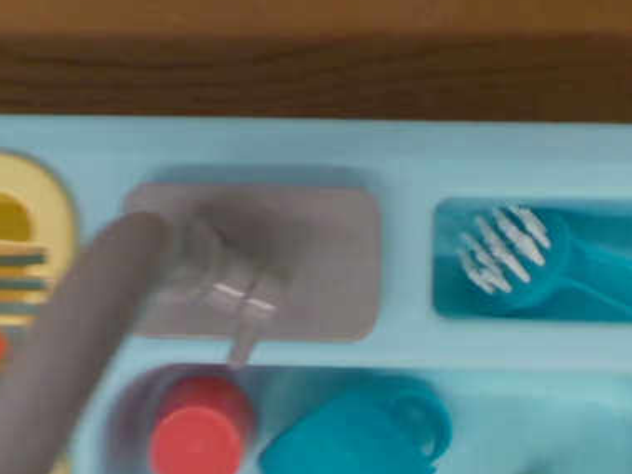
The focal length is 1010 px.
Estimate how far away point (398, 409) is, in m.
0.380
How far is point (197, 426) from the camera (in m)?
0.339
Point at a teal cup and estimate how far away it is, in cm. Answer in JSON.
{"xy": [358, 453], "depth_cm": 34.8}
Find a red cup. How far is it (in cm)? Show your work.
Location: (203, 434)
Endpoints: (157, 427), (248, 447)
Apparent size = √((248 - 157)² + (447 - 427)²) = 93 px
Real size ≈ 3.1 cm
Depth = focal length × real size / apparent size = 1010 × 3.1 / 93 = 33.7 cm
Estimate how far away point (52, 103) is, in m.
0.439
